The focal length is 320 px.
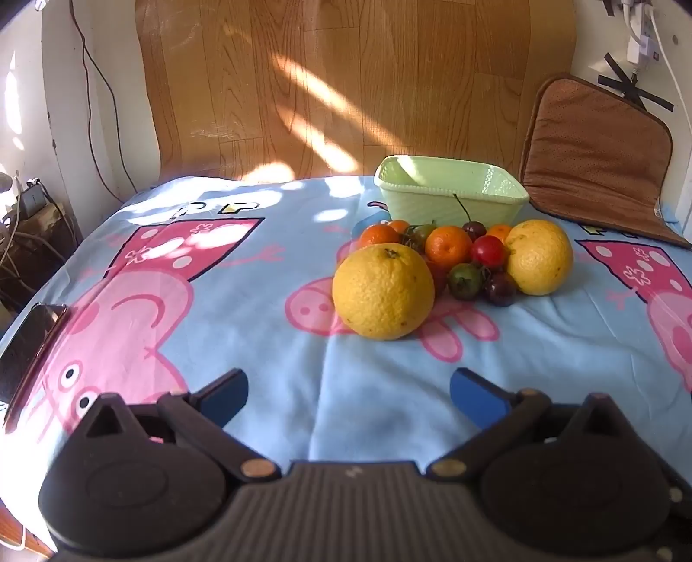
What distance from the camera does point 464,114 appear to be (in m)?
0.452

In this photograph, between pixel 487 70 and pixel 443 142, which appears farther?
pixel 443 142

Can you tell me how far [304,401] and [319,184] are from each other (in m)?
0.374

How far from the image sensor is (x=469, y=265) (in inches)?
9.62

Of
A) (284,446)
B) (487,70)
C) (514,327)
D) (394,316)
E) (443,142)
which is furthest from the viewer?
(443,142)

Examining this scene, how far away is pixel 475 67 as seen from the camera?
0.384m

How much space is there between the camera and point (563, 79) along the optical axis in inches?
14.18

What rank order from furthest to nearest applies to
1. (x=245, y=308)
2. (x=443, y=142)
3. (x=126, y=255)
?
(x=443, y=142), (x=126, y=255), (x=245, y=308)

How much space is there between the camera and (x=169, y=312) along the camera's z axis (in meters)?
0.249

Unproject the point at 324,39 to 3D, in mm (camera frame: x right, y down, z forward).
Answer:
(-45, -406, 387)

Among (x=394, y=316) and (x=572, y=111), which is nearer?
(x=394, y=316)

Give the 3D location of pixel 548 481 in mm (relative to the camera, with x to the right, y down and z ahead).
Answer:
(39, 37, 48)

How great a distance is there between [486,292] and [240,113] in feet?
1.666

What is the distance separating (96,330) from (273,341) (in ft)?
0.611

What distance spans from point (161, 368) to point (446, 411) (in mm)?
198

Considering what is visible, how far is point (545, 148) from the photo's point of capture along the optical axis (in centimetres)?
44.7

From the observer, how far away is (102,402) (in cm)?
7.1

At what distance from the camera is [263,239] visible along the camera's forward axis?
34.3 cm

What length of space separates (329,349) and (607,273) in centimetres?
31.5

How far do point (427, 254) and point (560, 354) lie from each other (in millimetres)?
142

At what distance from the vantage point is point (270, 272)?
29.1cm

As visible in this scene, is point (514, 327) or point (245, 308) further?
point (245, 308)

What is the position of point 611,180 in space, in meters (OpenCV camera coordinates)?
(0.509, -0.229, 0.451)
